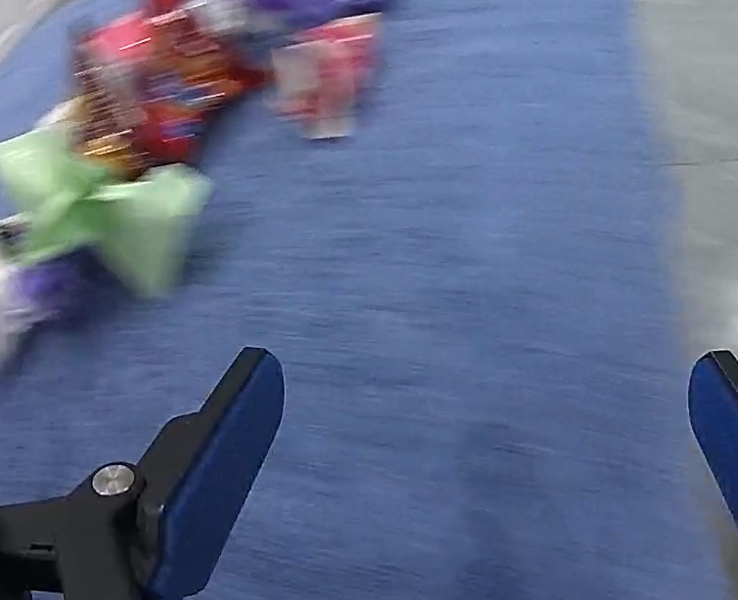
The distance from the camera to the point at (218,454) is 89 millimeters.
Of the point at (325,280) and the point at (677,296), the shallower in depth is the point at (677,296).
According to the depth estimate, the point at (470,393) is 176 millimeters from the camera.
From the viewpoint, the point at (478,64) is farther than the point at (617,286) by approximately 85 millimeters.
